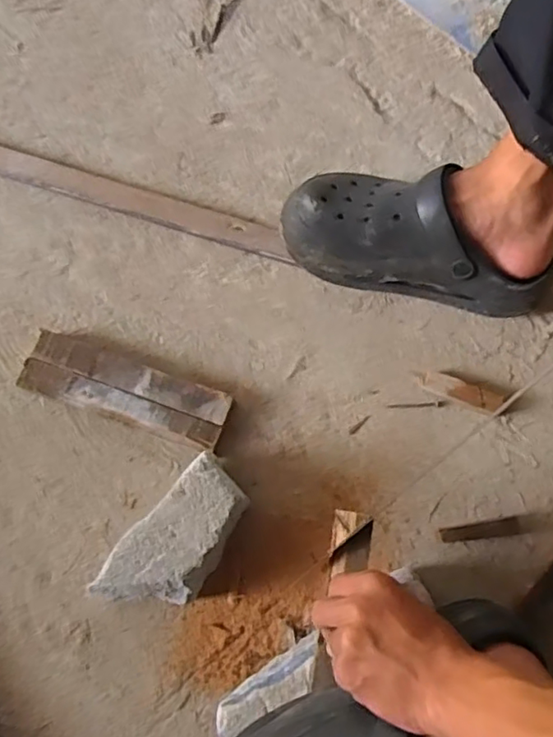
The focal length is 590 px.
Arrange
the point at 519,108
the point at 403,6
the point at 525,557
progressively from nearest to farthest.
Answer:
the point at 519,108 → the point at 525,557 → the point at 403,6

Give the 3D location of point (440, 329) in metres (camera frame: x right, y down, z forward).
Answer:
(0.172, -0.041, 0.613)

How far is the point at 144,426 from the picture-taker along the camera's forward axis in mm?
584

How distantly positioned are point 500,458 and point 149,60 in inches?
23.36

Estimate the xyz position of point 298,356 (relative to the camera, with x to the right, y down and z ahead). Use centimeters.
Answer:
(2.4, -1.3, 61.5)

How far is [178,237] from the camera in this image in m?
0.644

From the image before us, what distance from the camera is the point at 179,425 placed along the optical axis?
0.581 meters

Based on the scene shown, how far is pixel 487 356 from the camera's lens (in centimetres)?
60.5

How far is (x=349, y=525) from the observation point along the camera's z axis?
494mm

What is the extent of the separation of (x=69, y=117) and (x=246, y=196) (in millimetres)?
221

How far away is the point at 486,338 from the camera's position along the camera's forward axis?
2.003 feet

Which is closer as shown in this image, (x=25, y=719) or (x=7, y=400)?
(x=25, y=719)

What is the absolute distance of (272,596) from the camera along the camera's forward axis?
559 mm

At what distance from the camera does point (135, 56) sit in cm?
70.5

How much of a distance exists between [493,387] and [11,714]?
54.9 cm

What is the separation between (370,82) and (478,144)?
144mm

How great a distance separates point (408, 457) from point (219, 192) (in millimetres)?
349

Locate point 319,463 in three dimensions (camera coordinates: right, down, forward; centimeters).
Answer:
(4.3, 9.5, 58.9)

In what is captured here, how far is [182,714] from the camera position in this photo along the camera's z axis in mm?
541

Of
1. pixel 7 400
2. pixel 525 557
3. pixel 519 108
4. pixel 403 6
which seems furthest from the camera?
pixel 403 6

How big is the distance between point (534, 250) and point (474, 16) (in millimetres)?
341

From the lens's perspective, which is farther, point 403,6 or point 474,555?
point 403,6

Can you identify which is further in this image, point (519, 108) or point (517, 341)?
point (517, 341)
